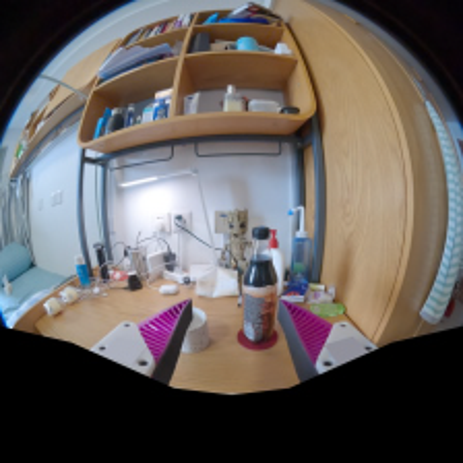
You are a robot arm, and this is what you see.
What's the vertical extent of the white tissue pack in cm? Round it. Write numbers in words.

Seven centimetres

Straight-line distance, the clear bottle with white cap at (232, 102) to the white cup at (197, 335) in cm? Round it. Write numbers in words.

Fifty-seven centimetres

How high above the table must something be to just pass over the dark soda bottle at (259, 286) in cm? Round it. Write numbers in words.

Twenty-three centimetres

